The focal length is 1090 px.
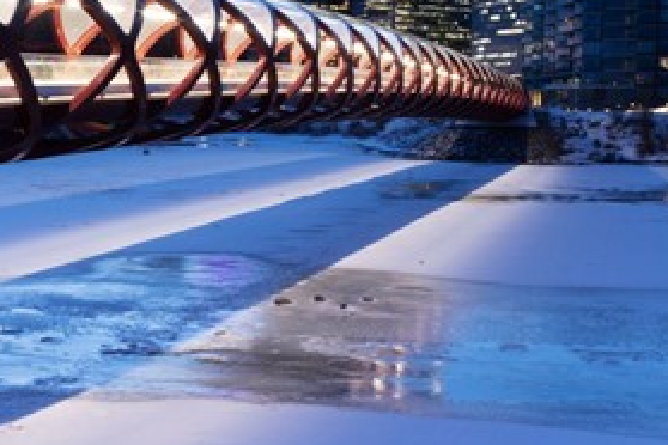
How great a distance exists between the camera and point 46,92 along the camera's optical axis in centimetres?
1616

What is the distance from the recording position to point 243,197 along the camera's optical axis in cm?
3585

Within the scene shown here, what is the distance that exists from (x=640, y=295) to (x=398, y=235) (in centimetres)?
865

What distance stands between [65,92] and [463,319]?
699cm

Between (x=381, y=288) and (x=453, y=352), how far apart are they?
16.1 ft

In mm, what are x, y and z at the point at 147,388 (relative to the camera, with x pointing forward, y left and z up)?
(12115, 2089, -1855)

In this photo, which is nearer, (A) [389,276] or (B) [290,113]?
(A) [389,276]

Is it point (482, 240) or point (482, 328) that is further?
point (482, 240)

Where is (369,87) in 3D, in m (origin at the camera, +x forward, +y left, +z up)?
(33.55, -1.10, 4.18)

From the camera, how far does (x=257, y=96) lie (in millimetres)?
24756

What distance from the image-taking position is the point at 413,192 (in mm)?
38829

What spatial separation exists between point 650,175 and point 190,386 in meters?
40.7

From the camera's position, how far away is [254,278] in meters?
19.7

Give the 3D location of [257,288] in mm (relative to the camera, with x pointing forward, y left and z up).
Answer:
(18720, 1326, -1129)

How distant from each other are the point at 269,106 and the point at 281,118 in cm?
260

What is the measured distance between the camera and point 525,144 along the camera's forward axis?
206 ft

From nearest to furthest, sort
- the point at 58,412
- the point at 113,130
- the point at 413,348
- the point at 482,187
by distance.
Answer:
the point at 58,412 → the point at 413,348 → the point at 113,130 → the point at 482,187

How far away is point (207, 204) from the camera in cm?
3316

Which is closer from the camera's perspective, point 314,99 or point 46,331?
point 46,331

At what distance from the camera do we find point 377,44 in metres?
35.5

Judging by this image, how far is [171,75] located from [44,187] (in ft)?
62.1

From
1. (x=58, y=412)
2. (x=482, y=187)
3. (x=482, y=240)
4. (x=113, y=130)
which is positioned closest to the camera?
(x=58, y=412)

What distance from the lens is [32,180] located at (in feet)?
133
